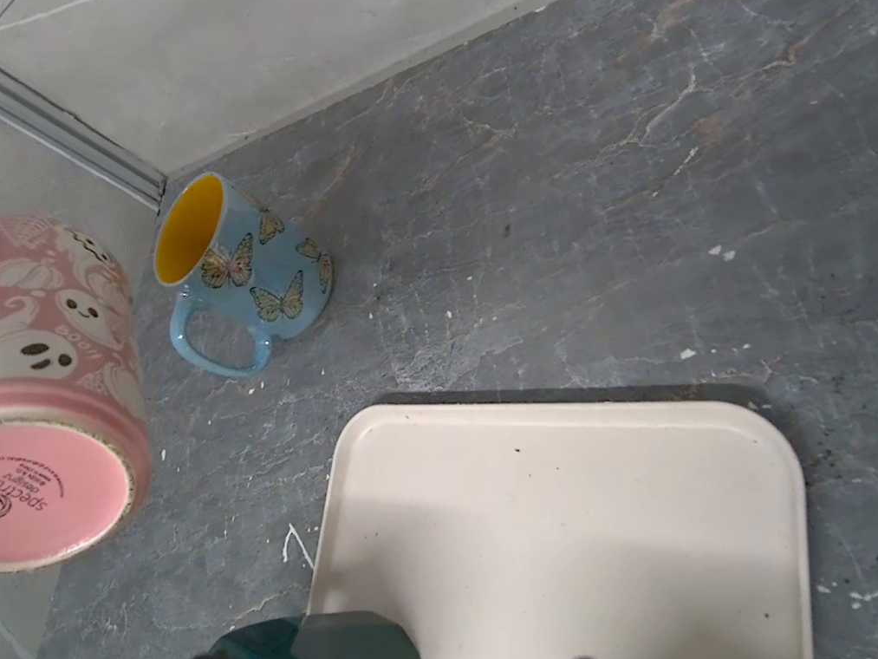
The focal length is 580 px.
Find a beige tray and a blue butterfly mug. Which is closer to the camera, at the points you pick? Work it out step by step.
Beige tray: at (569, 513), depth ~ 30.6 cm
Blue butterfly mug: at (264, 270), depth ~ 43.0 cm
Depths: 30.6 < 43.0
Answer: beige tray
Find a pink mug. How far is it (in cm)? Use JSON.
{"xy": [21, 388], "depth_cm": 18.8}
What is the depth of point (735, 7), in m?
0.34
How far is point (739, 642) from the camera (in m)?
0.25
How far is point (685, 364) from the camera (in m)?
0.30
